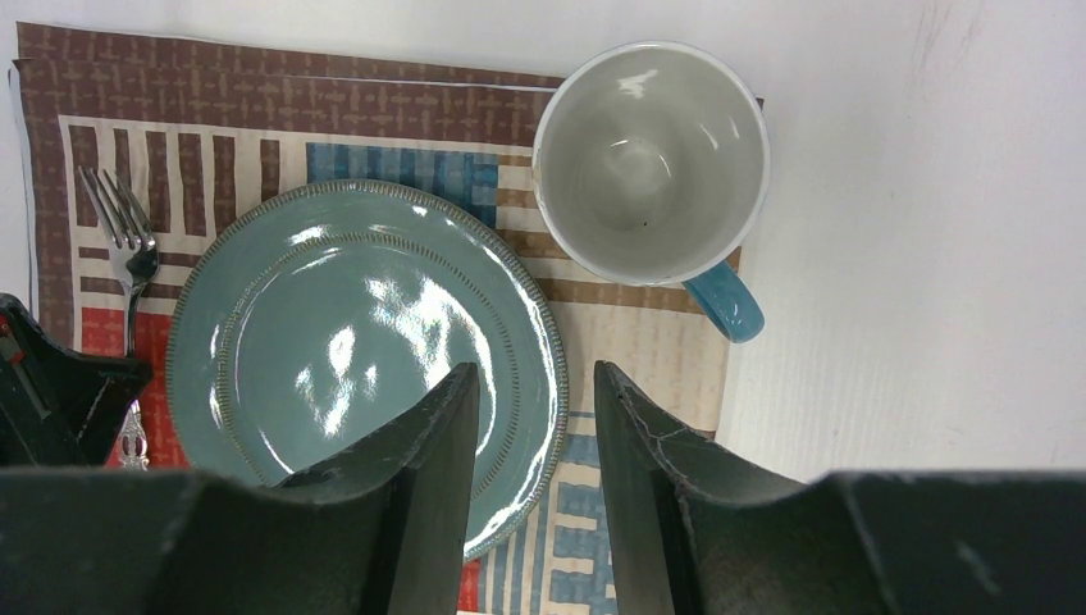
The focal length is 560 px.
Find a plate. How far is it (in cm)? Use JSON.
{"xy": [356, 288], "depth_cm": 29.9}
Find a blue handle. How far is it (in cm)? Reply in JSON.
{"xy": [717, 288], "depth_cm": 21.1}
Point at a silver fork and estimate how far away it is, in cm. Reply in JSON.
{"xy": [122, 218], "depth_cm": 31.1}
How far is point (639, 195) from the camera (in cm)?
28.7
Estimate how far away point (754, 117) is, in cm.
18.4
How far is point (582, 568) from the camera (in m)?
0.312
